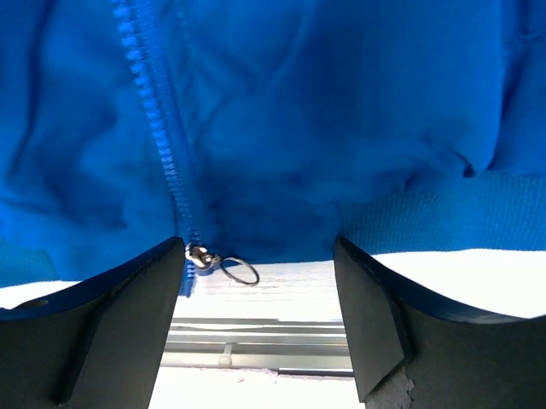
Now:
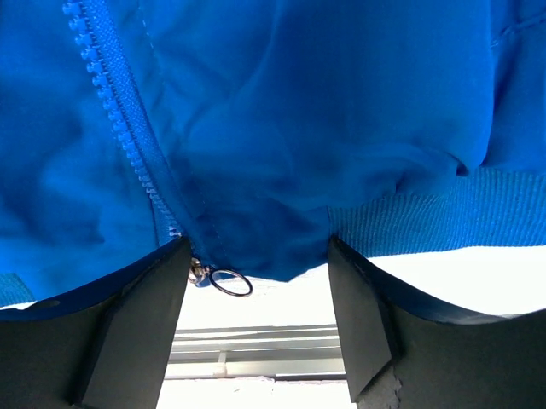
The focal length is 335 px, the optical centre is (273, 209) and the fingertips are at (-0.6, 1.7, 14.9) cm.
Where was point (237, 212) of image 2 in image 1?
[249, 202]
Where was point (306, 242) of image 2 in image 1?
[315, 235]
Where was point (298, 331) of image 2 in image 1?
[303, 327]
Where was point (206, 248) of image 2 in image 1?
[215, 236]
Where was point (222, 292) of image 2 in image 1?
[230, 279]
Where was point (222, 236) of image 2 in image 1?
[232, 226]
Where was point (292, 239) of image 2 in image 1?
[300, 232]
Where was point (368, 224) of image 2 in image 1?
[376, 221]
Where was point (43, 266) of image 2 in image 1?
[72, 245]
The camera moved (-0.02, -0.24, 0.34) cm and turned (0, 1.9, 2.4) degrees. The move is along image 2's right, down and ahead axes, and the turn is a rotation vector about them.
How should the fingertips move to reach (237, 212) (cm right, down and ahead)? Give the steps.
In image 1: (249, 202)
Lens distortion: small
With the camera's turn undone = (249, 202) rotated by (0, -1.9, -2.4) degrees = (238, 203)
Parallax in y = 203 - 212 = -9 px, too small to triangulate
Depth by eye ≈ 13.1 cm
Right of the camera = (x - centre x) · depth / focal length = (237 - 273) · 13.1 / 335 = -1.4 cm
Down from the camera = (y - centre y) · depth / focal length = (212 - 209) · 13.1 / 335 = 0.1 cm
From the fingertips = (right, down, depth) - fingertips = (-1.4, 0.1, 13.1) - (-0.6, 1.7, 14.9) = (-0.8, -1.6, -1.8) cm
Between the fingers? no
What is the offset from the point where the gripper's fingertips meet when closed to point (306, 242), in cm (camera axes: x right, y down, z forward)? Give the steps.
In image 1: (315, 235)
Lens distortion: small
With the camera's turn undone = (315, 235) rotated by (0, -1.9, -2.4) degrees = (305, 233)
Parallax in y = 233 - 242 = -9 px, too small to triangulate
Depth by eye ≈ 13.8 cm
Right of the camera = (x - centre x) · depth / focal length = (306 - 273) · 13.8 / 335 = 1.4 cm
Down from the camera = (y - centre y) · depth / focal length = (242 - 209) · 13.8 / 335 = 1.4 cm
From the fingertips = (right, down, depth) - fingertips = (1.4, 1.4, 13.8) - (-0.6, 1.7, 14.9) = (2.0, -0.3, -1.1) cm
Between the fingers? maybe
